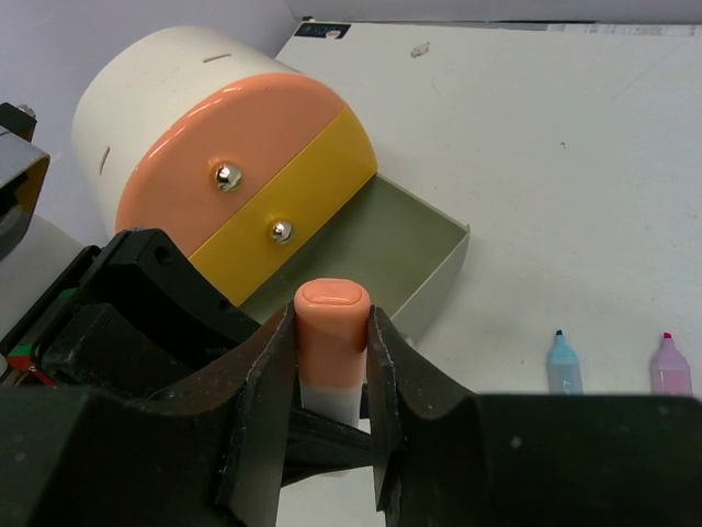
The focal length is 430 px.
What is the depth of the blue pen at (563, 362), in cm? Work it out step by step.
Actual span ≈ 2.4 cm
Opposite edges: (547, 364), (578, 361)
Span in the image = √((578 - 547)² + (364 - 361)²) = 31 px
Depth = focal length · actual span / span in the image = 430 · 2.4 / 31 = 33.3 cm
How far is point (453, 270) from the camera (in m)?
0.370
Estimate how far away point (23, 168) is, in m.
0.104
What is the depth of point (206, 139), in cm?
28.9
